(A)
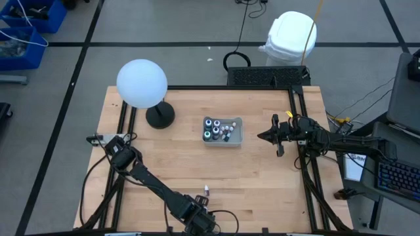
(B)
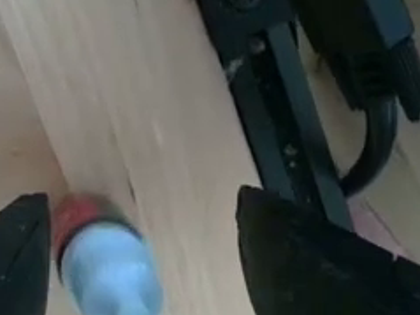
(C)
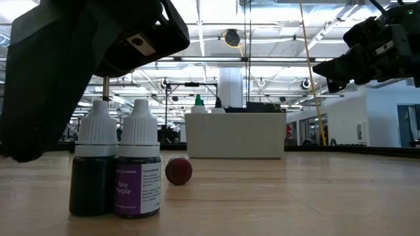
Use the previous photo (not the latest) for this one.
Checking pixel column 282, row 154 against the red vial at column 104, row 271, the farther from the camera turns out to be pixel column 282, row 154.
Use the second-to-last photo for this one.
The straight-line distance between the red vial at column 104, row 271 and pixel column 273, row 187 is 0.058 m.
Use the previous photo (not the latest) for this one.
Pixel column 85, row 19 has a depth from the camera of 0.122 m.
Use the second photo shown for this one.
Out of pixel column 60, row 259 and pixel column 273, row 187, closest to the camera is pixel column 60, row 259.
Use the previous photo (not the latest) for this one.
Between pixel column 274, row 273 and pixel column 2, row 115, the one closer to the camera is pixel column 274, row 273.
